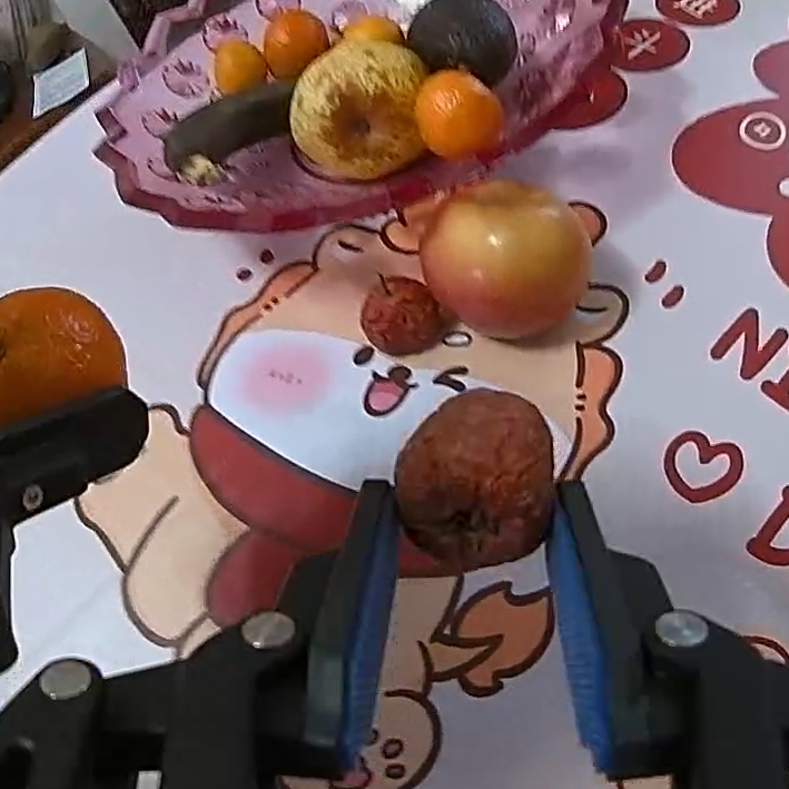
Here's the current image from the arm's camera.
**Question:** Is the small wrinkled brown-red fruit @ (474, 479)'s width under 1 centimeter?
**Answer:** Nope.

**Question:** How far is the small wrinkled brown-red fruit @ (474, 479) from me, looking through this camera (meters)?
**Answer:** 0.106

